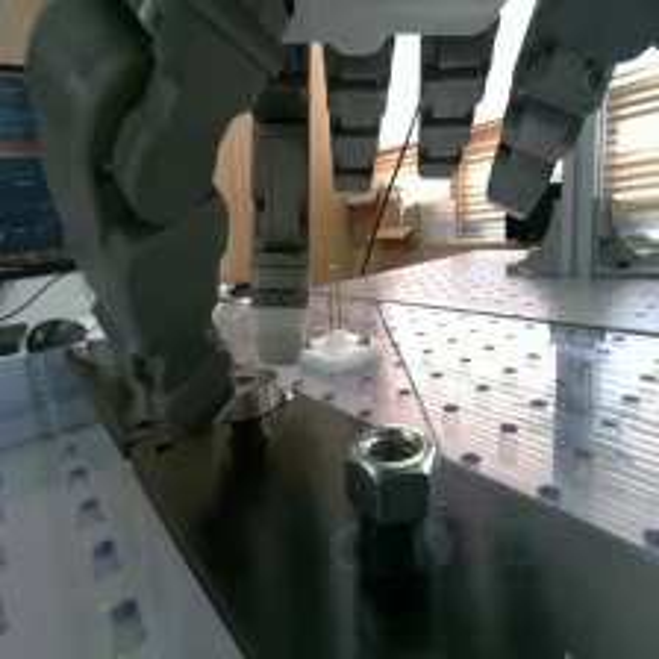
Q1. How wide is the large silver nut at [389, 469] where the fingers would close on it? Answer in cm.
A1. 1.8 cm

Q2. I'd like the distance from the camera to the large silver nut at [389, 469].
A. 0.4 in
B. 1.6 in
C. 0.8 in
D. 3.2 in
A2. D.

